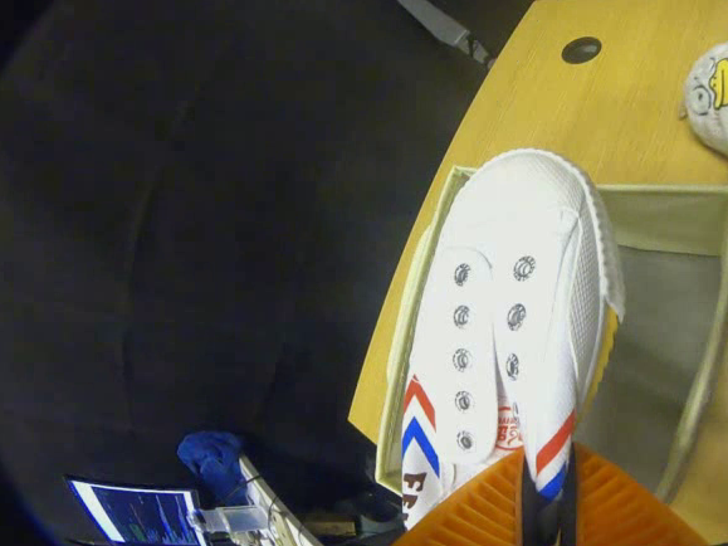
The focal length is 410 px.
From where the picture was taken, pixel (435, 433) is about 144 millimetres away.
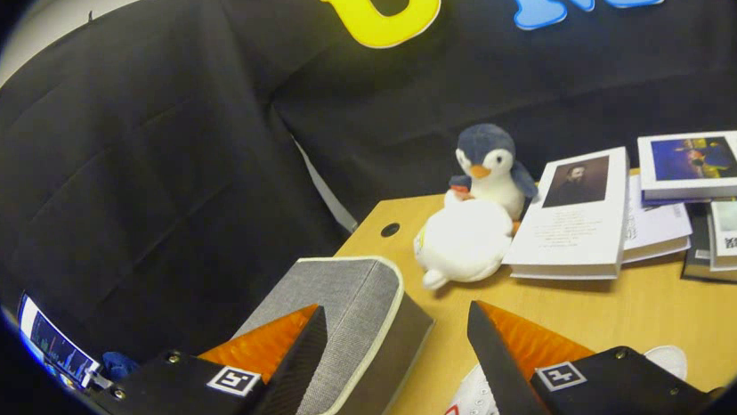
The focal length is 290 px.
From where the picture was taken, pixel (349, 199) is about 1211 millimetres away.
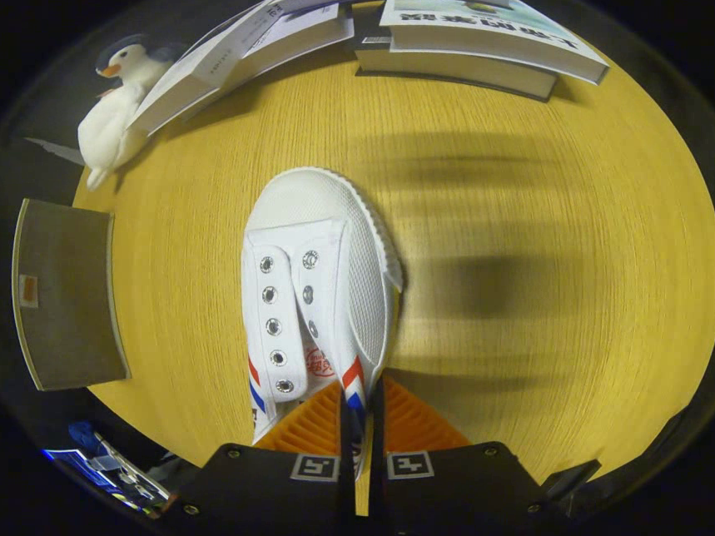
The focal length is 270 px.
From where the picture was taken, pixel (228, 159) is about 222 millimetres away.
